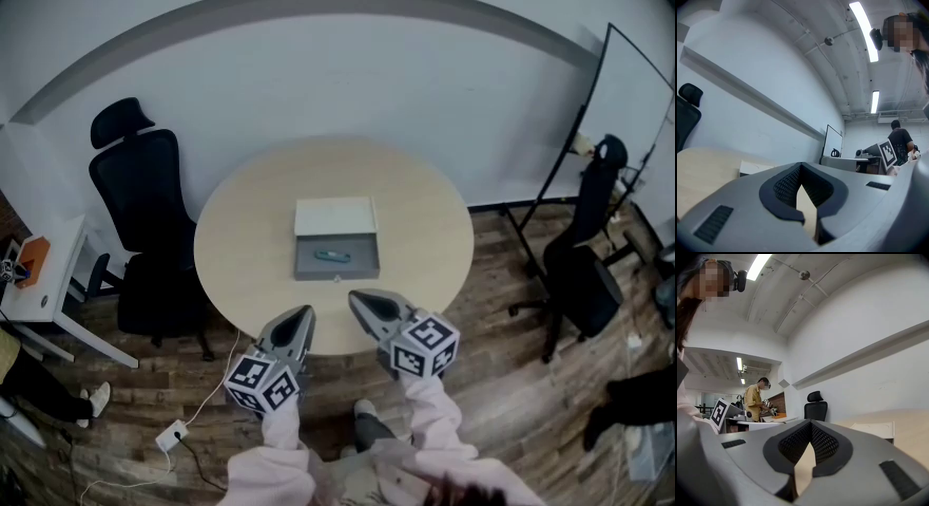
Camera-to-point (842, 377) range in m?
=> 0.98 m.
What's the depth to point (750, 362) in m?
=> 3.54 m.
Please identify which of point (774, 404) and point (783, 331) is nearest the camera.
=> Point (783, 331).
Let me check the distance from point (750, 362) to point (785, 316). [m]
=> 3.09 m.
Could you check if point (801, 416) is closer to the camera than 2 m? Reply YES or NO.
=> YES.
